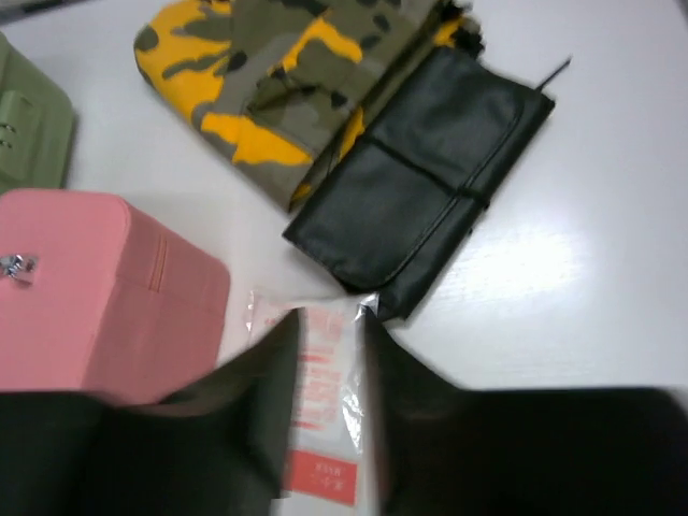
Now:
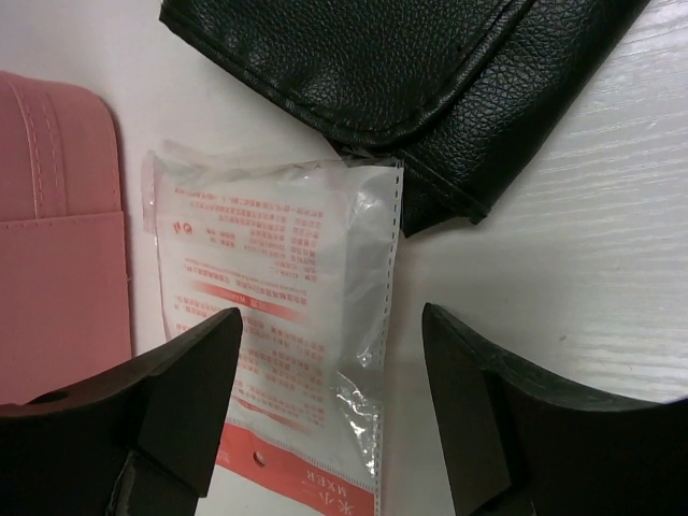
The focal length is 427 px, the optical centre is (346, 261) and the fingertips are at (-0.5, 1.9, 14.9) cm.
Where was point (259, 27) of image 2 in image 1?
[326, 244]
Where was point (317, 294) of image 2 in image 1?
[339, 347]
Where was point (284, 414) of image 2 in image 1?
[310, 421]
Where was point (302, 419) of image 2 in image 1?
[321, 422]
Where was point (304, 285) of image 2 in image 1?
[333, 344]
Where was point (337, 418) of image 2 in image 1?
[341, 416]
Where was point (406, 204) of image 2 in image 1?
[379, 310]
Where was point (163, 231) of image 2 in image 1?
[257, 323]
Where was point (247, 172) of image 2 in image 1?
[306, 298]
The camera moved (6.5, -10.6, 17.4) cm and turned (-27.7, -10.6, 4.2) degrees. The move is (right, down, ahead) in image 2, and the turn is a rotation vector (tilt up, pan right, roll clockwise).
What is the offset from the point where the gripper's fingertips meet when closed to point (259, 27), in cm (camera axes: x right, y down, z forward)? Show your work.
In image 1: (326, 244)
Lens distortion: small
Without the rotation = (326, 244) rotated by (27.7, 10.6, -4.2) degrees = (400, 12)
Parallax in x = 400 - 259 = 141 px
Pixels from centre = 400 - 346 = 54 px
Depth = (focal length × move right - pixels from centre × move ahead) / parallax = (427 × 6.5 - 54 × 17.4) / 141 = (2775.5 - 939.6) / 141 = 1835.9 / 141 = 13.0 cm
Right of the camera = (x - centre x) × depth / focal length = (259 - 346) × 13.0 / 427 = -2.6 cm
Down from the camera = (y - centre y) × depth / focal length = (27 - 261) × 13.0 / 427 = -7.1 cm
Offset = (right, down, depth) - fingertips = (-2.6, -7.1, 13.0) - (-0.5, 1.9, 14.9) = (-2.1, -9.0, -1.9) cm
Would closing now pinch that exact spot? no
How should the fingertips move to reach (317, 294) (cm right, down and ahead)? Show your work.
In image 1: (339, 347)
Lens distortion: small
Without the rotation = (339, 347) rotated by (27.7, 10.6, -4.2) degrees = (420, 133)
Parallax in y = 133 - 294 = -161 px
Pixels from centre = 133 - 261 = -128 px
Depth = (focal length × move down - pixels from centre × move ahead) / parallax = (427 × (-10.6) - (-128) × 17.4) / (-161) = (-4526.2 - (-2227.2)) / (-161) = -2299 / (-161) = 14.3 cm
Right of the camera = (x - centre x) × depth / focal length = (317 - 346) × 14.3 / 427 = -1.0 cm
Down from the camera = (y - centre y) × depth / focal length = (294 - 261) × 14.3 / 427 = 1.1 cm
Offset = (right, down, depth) - fingertips = (-1.0, 1.1, 14.3) - (-0.5, 1.9, 14.9) = (-0.5, -0.8, -0.6) cm
Would closing now pinch that exact spot? maybe
